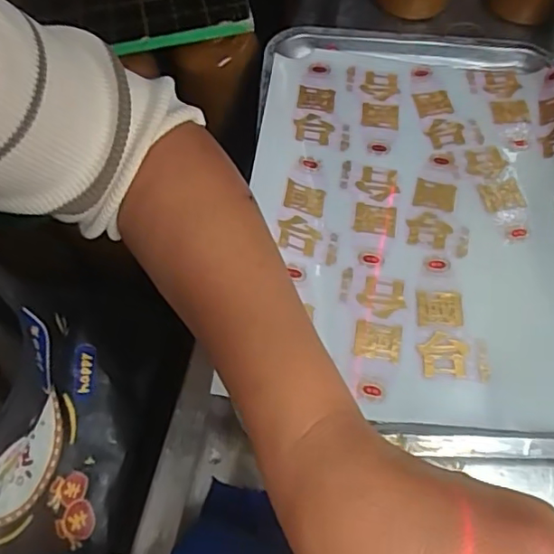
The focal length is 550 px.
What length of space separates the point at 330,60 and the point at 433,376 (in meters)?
0.283

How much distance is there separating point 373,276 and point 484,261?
0.082m

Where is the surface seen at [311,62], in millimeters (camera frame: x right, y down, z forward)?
(30, -186, 463)

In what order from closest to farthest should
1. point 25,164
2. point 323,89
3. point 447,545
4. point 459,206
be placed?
point 447,545 < point 25,164 < point 459,206 < point 323,89

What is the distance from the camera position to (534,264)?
1.235 ft

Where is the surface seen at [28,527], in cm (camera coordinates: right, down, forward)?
(-12.6, 12.7, 30.5)

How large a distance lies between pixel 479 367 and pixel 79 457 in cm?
24.7

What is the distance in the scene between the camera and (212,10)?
487mm

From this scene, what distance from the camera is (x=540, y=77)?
1.468 ft

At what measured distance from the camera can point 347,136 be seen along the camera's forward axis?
434mm

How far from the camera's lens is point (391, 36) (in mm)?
467

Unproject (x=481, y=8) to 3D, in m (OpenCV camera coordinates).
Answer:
(0.206, -0.271, 0.520)

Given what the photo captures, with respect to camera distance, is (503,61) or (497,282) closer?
(497,282)

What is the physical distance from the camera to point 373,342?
0.362 meters

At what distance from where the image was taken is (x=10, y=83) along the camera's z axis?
9.33 inches

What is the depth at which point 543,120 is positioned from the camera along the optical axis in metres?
0.430

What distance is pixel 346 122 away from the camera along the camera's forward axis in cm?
44.0

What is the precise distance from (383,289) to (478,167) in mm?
134

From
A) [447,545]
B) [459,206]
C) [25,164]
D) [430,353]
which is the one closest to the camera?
[447,545]

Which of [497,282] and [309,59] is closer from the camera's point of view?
[497,282]

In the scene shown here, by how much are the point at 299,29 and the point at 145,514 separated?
0.380 m

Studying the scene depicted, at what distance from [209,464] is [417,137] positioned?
0.948ft

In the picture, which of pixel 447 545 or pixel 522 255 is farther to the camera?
pixel 522 255
